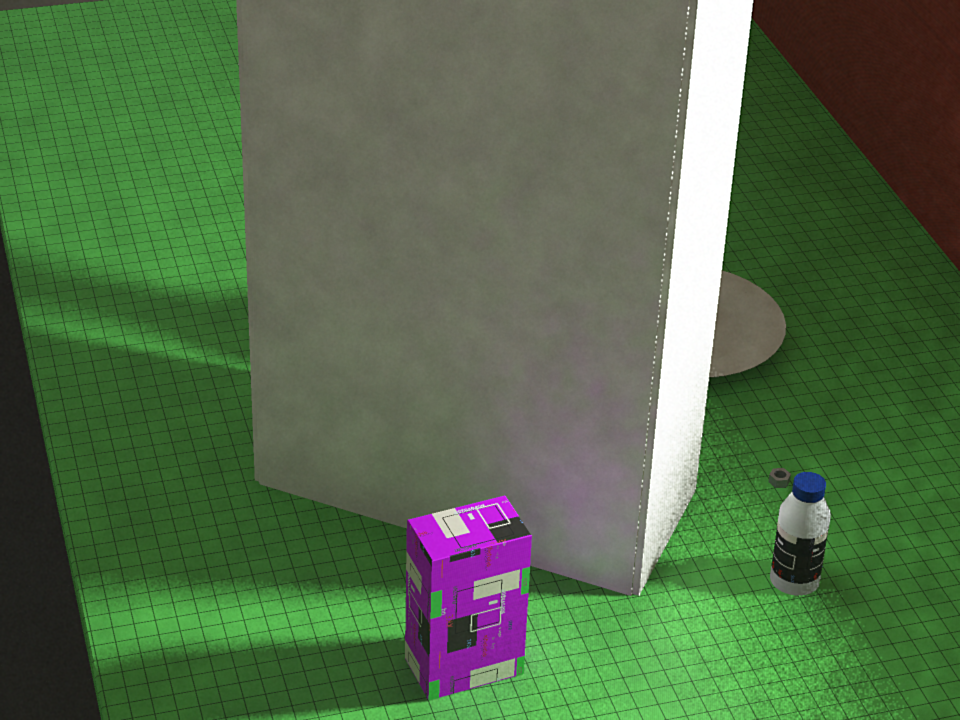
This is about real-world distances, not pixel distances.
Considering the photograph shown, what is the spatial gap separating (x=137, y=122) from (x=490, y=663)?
1075 mm

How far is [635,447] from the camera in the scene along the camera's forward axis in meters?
1.964

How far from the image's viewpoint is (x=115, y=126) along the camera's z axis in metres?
2.738

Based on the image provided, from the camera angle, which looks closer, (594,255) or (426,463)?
(594,255)

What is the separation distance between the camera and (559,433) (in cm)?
199.1

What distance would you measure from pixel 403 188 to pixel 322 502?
1.301 ft

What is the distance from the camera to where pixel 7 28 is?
2937 mm

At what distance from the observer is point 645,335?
74.45 inches

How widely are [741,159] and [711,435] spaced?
1.854ft

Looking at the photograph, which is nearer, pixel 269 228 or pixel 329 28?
pixel 329 28

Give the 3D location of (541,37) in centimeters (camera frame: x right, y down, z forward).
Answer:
(5.0, -26.1, 176.8)

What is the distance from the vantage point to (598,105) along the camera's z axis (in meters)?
1.782

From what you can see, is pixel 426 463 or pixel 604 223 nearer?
pixel 604 223

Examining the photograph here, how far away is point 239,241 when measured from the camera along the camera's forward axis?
2.536m

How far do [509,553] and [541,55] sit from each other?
42.8 cm

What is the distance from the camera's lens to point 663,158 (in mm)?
1785

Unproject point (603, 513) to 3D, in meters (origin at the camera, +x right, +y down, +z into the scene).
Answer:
(0.115, 0.142, 2.023)

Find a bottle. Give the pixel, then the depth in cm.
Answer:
[801, 536], 203.1 cm
